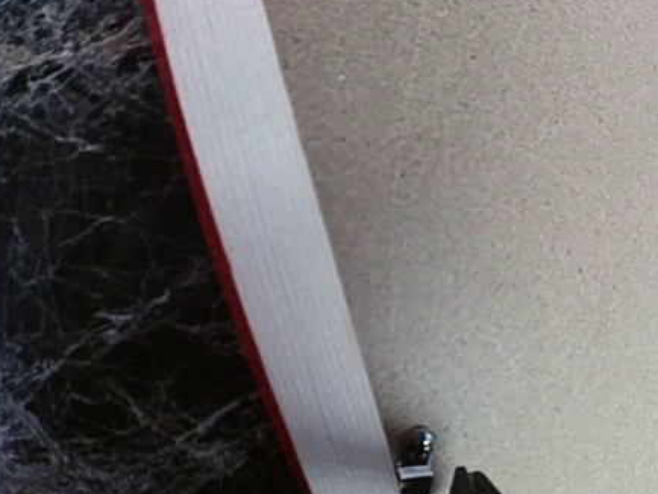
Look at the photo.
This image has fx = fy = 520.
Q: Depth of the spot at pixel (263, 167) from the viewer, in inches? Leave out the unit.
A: 3
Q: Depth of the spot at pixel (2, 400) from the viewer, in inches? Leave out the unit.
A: 3
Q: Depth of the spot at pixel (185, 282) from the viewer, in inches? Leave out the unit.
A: 4
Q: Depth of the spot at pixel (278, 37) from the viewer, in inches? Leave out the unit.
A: 3
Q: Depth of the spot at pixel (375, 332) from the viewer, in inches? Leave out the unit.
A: 4
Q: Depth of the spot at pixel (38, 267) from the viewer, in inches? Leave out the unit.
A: 3
